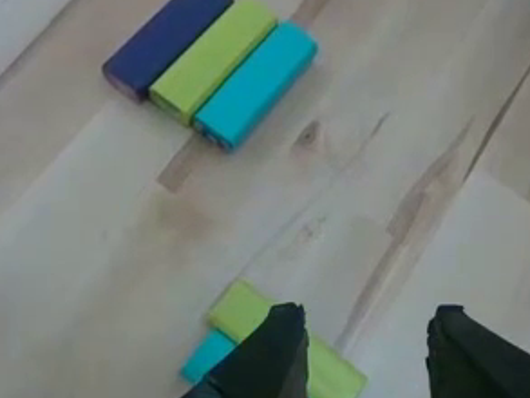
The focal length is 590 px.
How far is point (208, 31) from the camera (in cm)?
30.1
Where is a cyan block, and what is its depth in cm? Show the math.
Position in the image: (277, 62)
Edge pixels: (237, 67), (276, 103)
Size in pixels = sqrt((276 - 237)^2 + (103 - 67)^2) = 53 px
Actual size ≈ 2.7 cm
Depth = focal length * actual size / size in pixels = 590 * 2.7 / 53 = 30.1 cm
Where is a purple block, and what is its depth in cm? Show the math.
Position in the image: (179, 22)
Edge pixels: (151, 18), (184, 52)
Size in pixels = sqrt((184 - 151)^2 + (52 - 18)^2) = 47 px
Actual size ≈ 2.5 cm
Depth = focal length * actual size / size in pixels = 590 * 2.5 / 47 = 31.4 cm
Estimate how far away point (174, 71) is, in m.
0.291
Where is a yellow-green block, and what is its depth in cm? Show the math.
Position in the image: (225, 44)
Edge pixels: (196, 42), (230, 72)
Size in pixels = sqrt((230 - 196)^2 + (72 - 42)^2) = 45 px
Actual size ≈ 2.3 cm
Depth = focal length * actual size / size in pixels = 590 * 2.3 / 45 = 30.2 cm
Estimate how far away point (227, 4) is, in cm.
30.8
